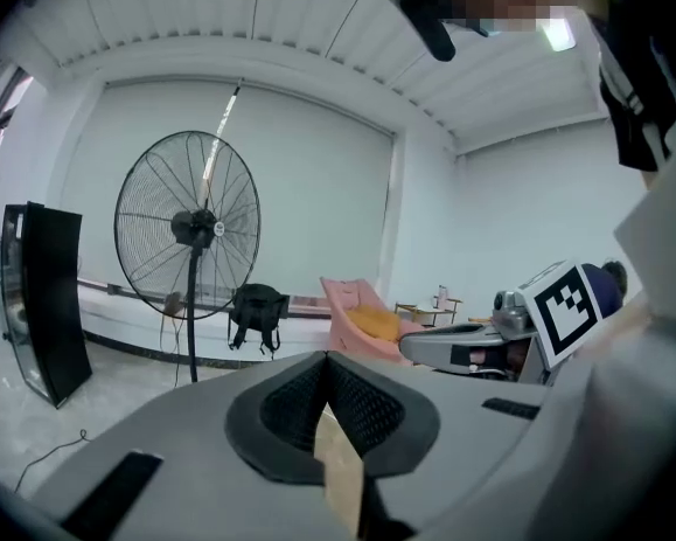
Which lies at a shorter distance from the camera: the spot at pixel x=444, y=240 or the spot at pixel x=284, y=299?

spot at pixel x=284, y=299

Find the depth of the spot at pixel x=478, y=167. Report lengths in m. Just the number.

1.76

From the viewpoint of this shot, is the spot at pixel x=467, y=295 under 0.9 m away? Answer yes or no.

no

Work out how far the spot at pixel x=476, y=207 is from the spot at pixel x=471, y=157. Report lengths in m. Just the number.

0.75

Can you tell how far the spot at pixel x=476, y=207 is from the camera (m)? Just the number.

1.81

